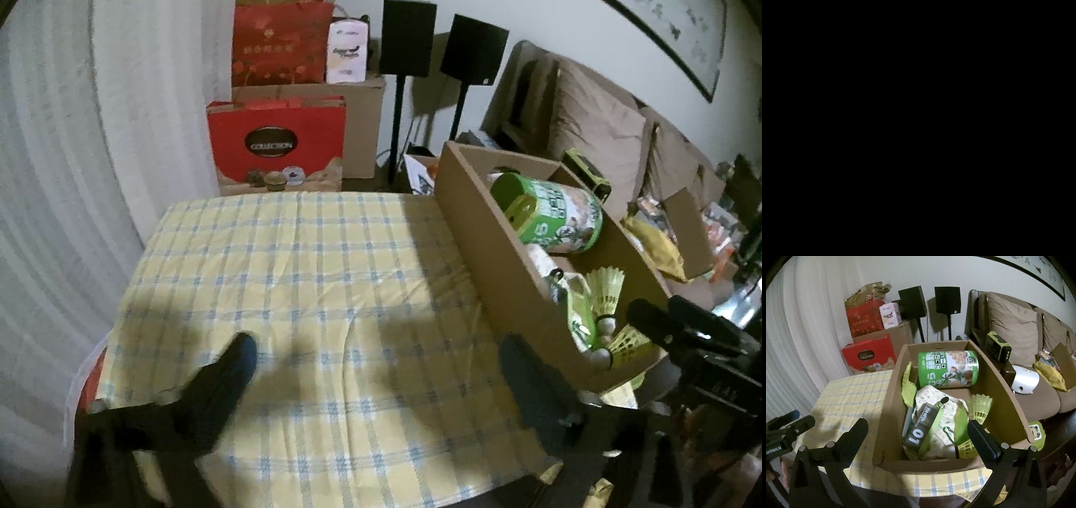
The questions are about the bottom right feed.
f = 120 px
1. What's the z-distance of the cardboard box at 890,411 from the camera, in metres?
Around 0.190 metres
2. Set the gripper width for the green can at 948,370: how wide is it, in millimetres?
Around 92 millimetres
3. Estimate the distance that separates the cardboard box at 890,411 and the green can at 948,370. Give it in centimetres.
Around 15.8 centimetres
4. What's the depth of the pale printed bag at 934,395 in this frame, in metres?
Around 0.272 metres
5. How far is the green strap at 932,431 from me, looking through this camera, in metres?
Around 0.211 metres
